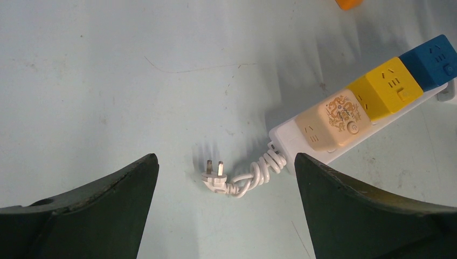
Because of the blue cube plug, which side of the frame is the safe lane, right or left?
Left

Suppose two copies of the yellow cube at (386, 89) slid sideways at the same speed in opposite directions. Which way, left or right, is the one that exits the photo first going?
Right

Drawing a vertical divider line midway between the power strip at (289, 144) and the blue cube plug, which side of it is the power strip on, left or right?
Left

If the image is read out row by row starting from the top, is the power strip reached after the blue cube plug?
Yes

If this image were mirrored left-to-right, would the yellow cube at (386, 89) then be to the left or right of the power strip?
Left

